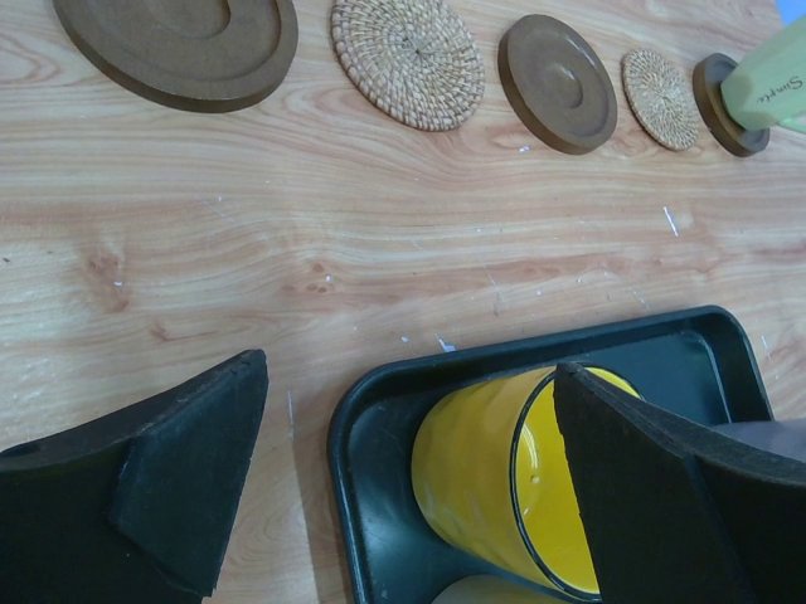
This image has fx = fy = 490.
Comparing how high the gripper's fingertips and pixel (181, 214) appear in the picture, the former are lower.
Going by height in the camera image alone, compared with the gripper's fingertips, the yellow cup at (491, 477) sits lower.
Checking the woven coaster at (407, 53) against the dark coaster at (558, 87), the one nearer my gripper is the woven coaster.
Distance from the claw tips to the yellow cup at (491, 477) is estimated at 0.063 metres.
